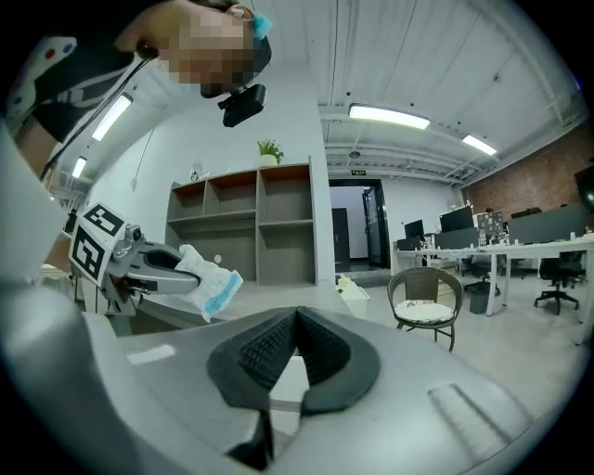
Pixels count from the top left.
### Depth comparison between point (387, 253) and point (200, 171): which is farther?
Point (387, 253) is further.

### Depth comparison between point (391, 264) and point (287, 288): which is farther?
Point (391, 264) is further.

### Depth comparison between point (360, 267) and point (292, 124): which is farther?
Point (360, 267) is further.

